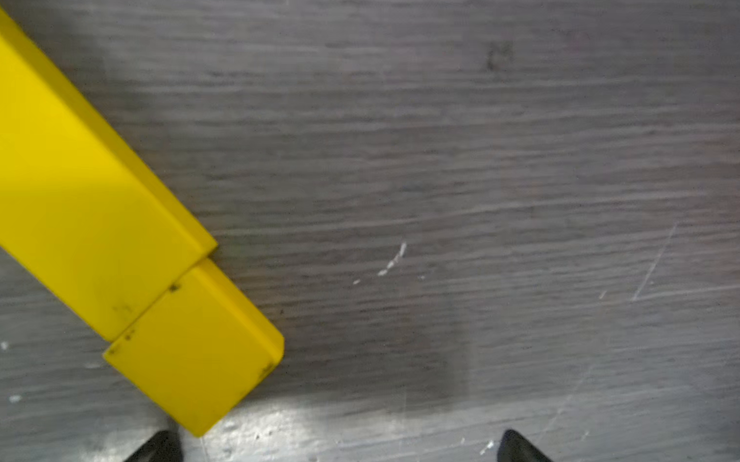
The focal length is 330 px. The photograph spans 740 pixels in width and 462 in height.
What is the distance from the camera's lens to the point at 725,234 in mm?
120

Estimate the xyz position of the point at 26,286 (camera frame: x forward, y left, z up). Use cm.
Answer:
(7.6, 8.7, -1.3)

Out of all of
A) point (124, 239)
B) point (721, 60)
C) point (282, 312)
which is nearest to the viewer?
point (124, 239)

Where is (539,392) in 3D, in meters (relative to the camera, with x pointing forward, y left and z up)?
(0.112, -0.057, -0.051)

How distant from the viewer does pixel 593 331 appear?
114mm

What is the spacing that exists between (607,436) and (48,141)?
0.182 m

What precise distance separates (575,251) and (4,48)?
14.8cm

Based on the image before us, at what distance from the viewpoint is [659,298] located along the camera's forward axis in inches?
4.64

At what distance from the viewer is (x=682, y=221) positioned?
0.381 ft

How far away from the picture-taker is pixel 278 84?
85mm

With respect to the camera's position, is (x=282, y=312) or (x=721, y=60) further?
(x=721, y=60)

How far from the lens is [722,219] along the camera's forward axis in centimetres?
11.9

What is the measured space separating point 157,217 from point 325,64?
54mm

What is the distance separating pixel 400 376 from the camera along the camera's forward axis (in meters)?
0.101

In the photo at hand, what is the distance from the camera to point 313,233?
90 millimetres

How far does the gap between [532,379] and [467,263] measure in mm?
46

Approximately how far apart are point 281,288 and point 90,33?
2.82 inches

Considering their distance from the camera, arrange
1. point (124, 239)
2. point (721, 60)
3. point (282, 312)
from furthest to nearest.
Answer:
point (721, 60) → point (282, 312) → point (124, 239)

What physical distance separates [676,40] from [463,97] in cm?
6.8

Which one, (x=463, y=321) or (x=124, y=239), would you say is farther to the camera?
(x=463, y=321)

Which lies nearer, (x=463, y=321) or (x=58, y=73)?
(x=58, y=73)

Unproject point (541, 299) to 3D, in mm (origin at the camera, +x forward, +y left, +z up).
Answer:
(108, -54, -21)

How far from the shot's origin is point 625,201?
111 mm
